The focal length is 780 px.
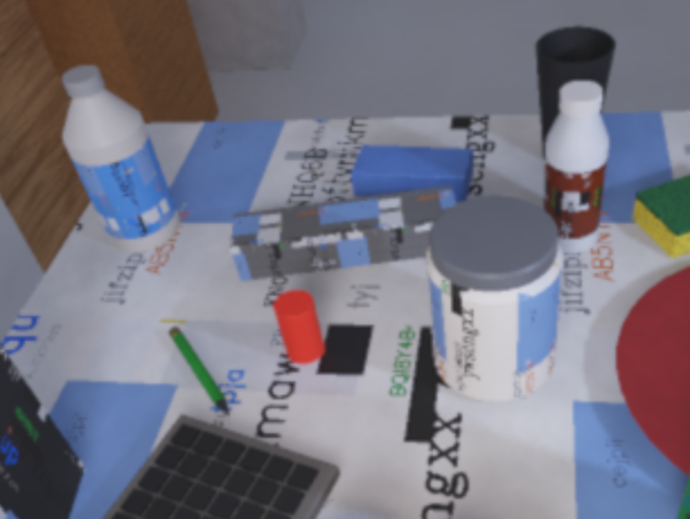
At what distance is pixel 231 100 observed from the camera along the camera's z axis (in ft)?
8.03

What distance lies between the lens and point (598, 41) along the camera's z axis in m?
0.70

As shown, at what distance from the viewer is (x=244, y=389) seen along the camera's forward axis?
1.947ft

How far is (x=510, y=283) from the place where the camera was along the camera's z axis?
18.64 inches

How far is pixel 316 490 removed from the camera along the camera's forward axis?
0.50 metres

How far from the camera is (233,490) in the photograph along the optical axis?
50.6 cm

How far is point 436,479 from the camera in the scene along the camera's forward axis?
20.01 inches

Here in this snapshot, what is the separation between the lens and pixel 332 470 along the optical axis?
510 millimetres
